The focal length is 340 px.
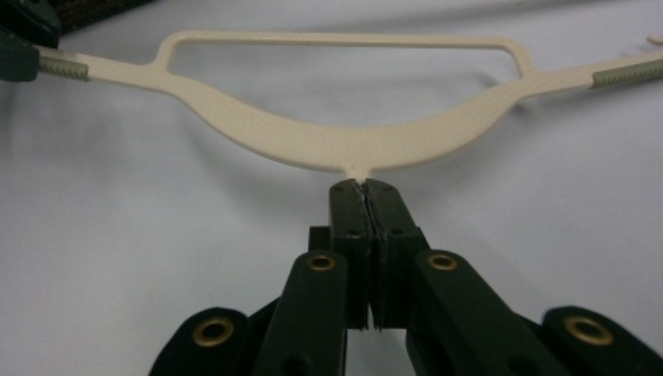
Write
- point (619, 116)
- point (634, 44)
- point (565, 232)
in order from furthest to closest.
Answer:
point (634, 44), point (619, 116), point (565, 232)

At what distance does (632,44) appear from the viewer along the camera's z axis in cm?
16.6

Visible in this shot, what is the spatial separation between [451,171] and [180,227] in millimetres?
114

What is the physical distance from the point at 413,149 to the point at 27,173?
0.19m

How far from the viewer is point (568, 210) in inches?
4.92

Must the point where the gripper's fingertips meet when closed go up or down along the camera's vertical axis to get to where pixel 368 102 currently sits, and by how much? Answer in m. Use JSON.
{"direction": "up", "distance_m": 0.048}

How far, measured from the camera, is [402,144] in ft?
0.36

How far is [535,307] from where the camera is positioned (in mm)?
108

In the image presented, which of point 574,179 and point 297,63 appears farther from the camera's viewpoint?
point 297,63

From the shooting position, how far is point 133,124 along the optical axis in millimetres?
177

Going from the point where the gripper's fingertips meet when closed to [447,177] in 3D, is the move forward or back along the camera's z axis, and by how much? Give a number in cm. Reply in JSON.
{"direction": "forward", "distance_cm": 2.6}

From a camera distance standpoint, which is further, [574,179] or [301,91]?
[301,91]

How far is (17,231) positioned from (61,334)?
5.9 centimetres

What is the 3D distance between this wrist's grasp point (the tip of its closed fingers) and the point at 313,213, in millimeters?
29

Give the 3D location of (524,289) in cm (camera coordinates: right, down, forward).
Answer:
(6.4, 3.4, 11.2)

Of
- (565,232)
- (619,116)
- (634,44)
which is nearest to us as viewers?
(565,232)

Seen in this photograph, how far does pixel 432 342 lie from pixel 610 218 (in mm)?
100

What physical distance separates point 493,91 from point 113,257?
0.16 m

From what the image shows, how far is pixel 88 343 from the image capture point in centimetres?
11.9

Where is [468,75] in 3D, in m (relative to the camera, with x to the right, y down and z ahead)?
(0.068, -0.055, 0.168)

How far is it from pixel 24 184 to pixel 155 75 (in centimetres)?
10.2

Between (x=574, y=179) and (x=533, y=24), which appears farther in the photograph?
(x=533, y=24)

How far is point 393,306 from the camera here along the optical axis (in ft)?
0.25

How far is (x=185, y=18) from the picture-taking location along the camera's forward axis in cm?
22.8

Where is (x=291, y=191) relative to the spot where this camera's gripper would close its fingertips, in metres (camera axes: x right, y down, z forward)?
(-0.025, -0.005, 0.031)

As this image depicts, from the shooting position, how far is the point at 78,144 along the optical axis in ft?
0.57

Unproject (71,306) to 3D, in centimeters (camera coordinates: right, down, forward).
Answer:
(-9.8, 4.5, 12.7)
